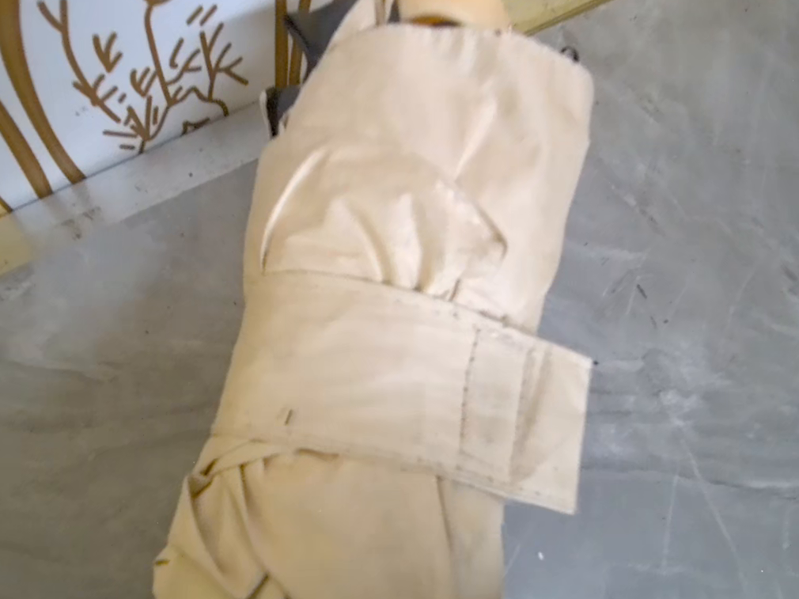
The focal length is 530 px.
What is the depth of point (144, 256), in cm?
15.4
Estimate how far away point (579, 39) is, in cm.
19.6
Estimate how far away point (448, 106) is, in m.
0.105
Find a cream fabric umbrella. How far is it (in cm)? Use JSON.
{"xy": [400, 410], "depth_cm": 9.2}
